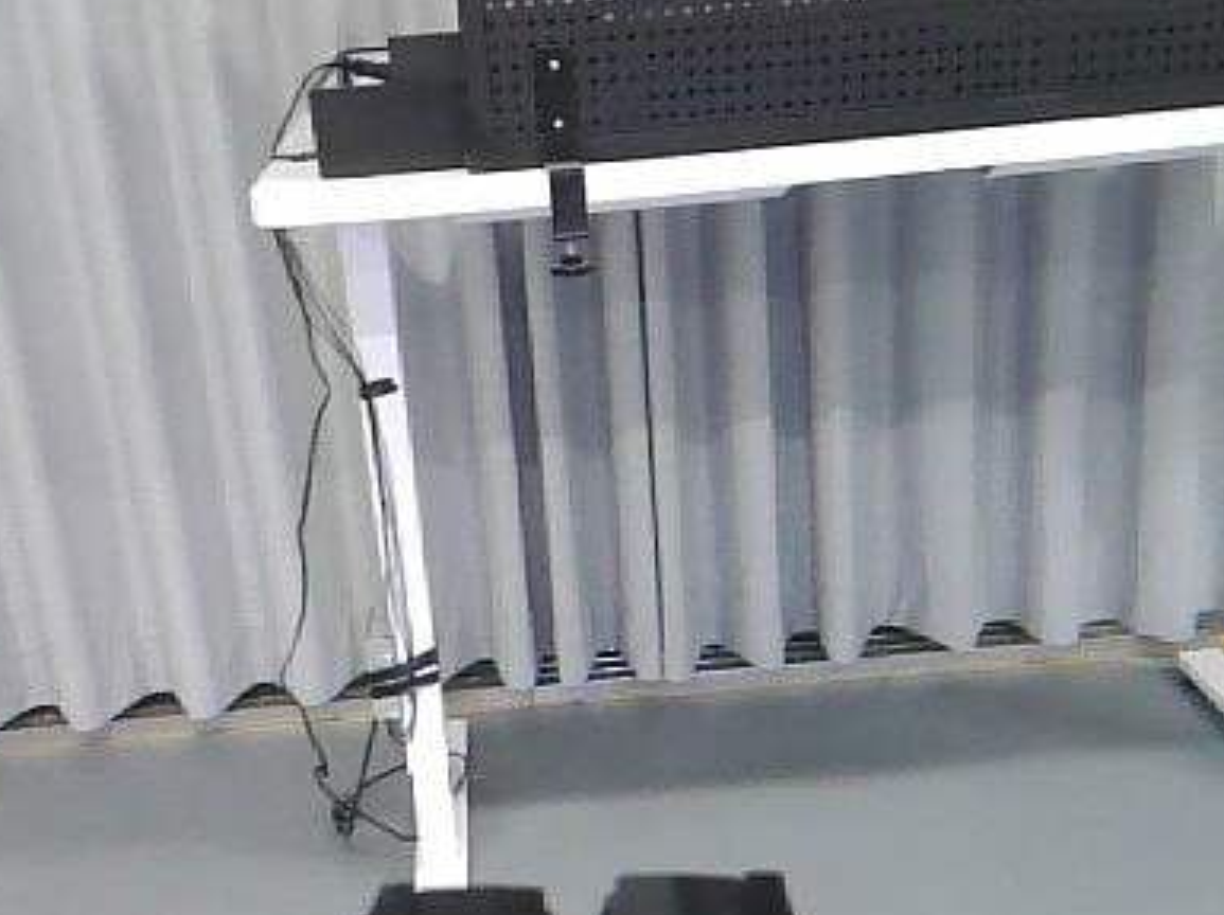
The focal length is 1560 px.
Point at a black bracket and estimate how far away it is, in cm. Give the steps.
Location: (561, 141)
Edges: (552, 47), (573, 275)
Size in the image = sqrt((573 - 552)^2 + (275 - 47)^2) = 229 px
Physical size: about 17.9 cm
Depth = focal length * physical size / size in the image = 1560 * 17.9 / 229 = 121.9 cm
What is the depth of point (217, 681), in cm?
222.4
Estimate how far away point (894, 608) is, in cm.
227.0
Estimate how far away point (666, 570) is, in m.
2.156
